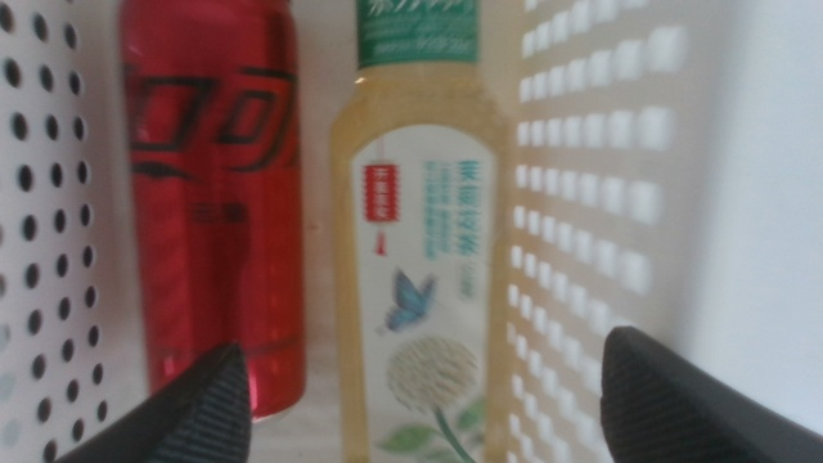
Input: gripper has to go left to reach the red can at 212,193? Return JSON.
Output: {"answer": true}
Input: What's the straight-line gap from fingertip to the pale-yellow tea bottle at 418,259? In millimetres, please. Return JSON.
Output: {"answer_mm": 76}
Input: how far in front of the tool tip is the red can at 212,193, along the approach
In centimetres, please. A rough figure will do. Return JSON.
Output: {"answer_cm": 7}
